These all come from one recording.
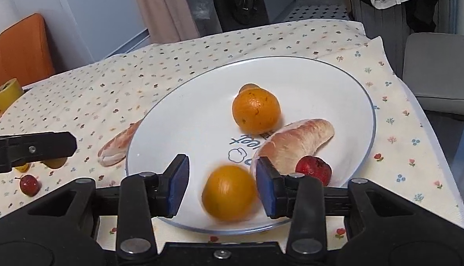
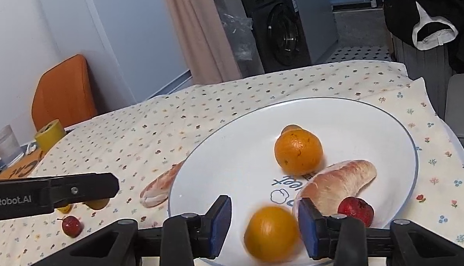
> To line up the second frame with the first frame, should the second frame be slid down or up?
up
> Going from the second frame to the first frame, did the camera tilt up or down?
down
